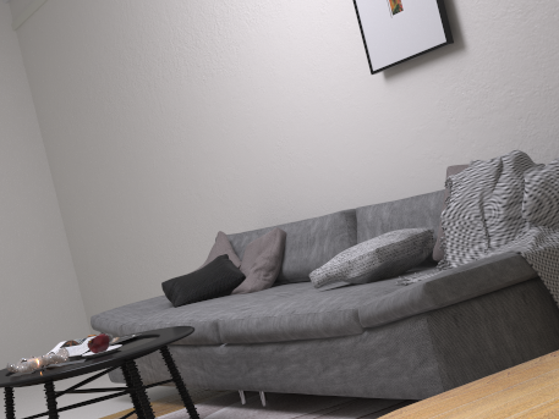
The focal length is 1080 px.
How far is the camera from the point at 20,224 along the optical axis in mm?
9208

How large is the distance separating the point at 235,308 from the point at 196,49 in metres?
2.34

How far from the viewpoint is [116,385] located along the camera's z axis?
6.78 m

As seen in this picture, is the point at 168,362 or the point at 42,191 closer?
the point at 168,362

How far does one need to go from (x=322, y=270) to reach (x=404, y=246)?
1.16 ft

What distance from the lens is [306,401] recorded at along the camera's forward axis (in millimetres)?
4599

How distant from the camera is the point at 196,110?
6.92 meters

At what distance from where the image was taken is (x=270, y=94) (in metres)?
6.15

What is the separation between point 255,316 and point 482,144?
4.15 feet

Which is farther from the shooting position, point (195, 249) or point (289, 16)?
point (195, 249)

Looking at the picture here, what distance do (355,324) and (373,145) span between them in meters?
1.79

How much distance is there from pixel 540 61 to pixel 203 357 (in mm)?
1931

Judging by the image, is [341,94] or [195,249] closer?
[341,94]

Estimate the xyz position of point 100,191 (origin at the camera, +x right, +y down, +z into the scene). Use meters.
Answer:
(-1.42, -0.15, 8.53)

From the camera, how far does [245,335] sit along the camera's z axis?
4502mm

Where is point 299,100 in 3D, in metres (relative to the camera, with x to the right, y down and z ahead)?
(0.10, -0.59, 5.92)

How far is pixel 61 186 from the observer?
9246 mm

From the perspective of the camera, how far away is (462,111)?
4.86 m

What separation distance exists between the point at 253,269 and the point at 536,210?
1992 millimetres

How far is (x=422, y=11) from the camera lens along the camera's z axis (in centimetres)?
485

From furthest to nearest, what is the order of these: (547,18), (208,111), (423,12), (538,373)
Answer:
(208,111), (423,12), (547,18), (538,373)

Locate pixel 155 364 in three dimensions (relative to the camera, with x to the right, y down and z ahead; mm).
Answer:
(-620, 779, 5393)

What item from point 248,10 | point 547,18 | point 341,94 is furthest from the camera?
point 248,10
